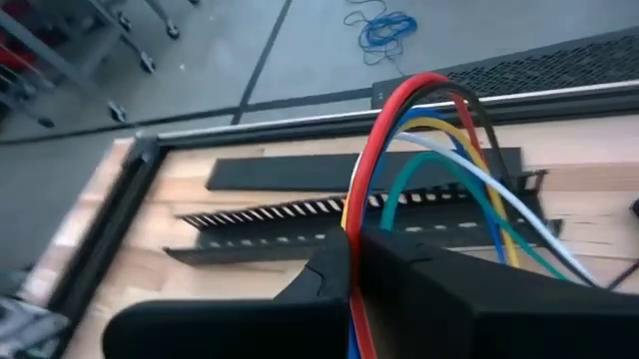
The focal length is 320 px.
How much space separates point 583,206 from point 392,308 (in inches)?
11.58

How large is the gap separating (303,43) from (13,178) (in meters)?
2.780

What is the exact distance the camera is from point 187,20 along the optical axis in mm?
3050

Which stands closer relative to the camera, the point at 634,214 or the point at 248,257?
the point at 634,214

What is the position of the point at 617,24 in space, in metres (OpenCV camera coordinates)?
(1.196, -0.636, 1.290)

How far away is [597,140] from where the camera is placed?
301mm

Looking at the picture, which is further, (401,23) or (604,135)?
(401,23)

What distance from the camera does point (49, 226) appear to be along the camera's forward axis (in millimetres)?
2154

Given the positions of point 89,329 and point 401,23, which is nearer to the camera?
point 89,329

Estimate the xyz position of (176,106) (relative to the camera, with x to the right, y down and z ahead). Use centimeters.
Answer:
(-105.9, -55.2, 234.0)

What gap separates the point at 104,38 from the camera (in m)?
2.612

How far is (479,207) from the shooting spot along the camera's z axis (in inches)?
11.84

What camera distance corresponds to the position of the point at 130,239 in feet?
1.582

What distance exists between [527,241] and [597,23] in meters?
1.603

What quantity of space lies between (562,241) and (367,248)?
265mm

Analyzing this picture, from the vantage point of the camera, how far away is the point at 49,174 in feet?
8.358

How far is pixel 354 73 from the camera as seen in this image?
1756mm

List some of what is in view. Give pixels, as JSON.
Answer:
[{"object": "cables", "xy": [435, 147]}]
